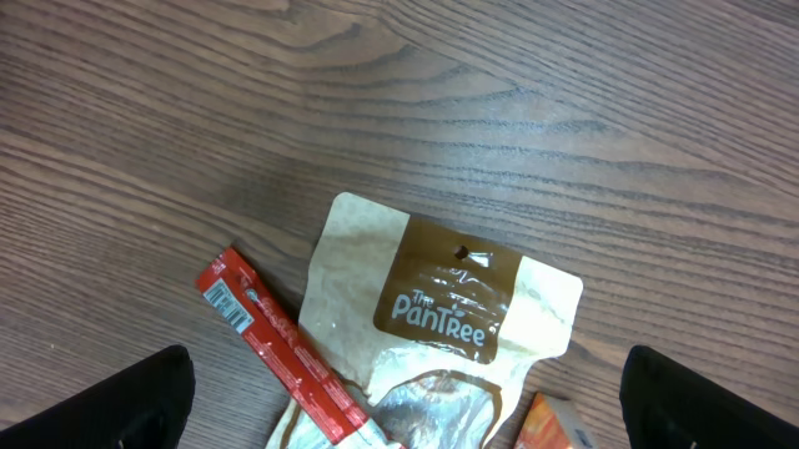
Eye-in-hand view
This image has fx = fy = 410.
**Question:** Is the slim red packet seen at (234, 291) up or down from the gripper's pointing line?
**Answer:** down

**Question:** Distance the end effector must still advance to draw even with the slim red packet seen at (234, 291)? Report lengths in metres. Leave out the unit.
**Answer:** 0.121

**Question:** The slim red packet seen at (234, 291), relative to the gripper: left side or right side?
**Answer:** left

